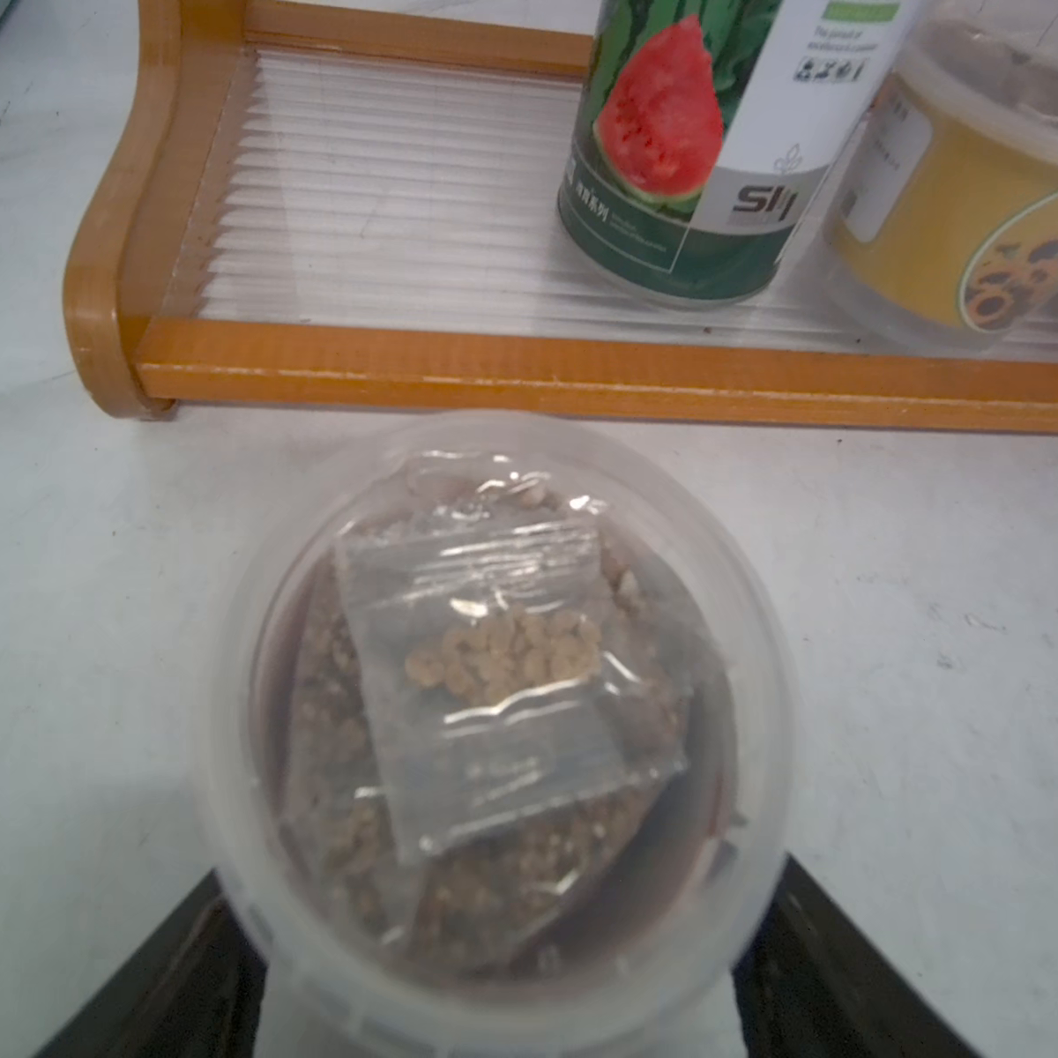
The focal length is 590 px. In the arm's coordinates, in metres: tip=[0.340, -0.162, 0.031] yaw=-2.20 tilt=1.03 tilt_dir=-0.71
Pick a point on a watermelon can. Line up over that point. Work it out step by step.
Watermelon can: at (675, 154)
Going straight down, the gripper lands at: (443, 872)
Offset right in the image ~ 0.052 m
Offset up in the image ~ 0.146 m
Image right, in the arm's axes = (cos(yaw), sin(yaw)) = (cos(-2.20), sin(-2.20)) = (-0.589, -0.808)
Image up, in the arm's axes = (-sin(yaw), cos(yaw)) = (0.808, -0.589)
Move = offset right * image right + offset up * image up = 0.052 * (-0.589, -0.808) + 0.146 * (0.808, -0.589) = (0.087, -0.128) m
Target = tip + move = (0.340, -0.162) + (0.087, -0.128) = (0.427, -0.290) m
Length of the move = sqrt(0.087**2 + (-0.128)**2) = 0.155 m
Lined up before the move (within 0.02 m)? 0.155 >= 0.02, so no
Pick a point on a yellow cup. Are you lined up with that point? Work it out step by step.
Yellow cup: at (1016, 212)
Going straight down, the gripper lands at: (443, 872)
Offset right in the image ~ 0.128 m
Offset up in the image ~ 0.125 m
Image right, in the arm's axes = (cos(yaw), sin(yaw)) = (cos(-2.20), sin(-2.20)) = (-0.589, -0.808)
Image up, in the arm's axes = (-sin(yaw), cos(yaw)) = (0.808, -0.589)
Move = offset right * image right + offset up * image up = 0.128 * (-0.589, -0.808) + 0.125 * (0.808, -0.589) = (0.026, -0.177) m
Target = tip + move = (0.340, -0.162) + (0.026, -0.177) = (0.366, -0.339) m
Length of the move = sqrt(0.026**2 + (-0.177)**2) = 0.179 m
Lined up (within 0.02 m)? 0.179 >= 0.02, so no
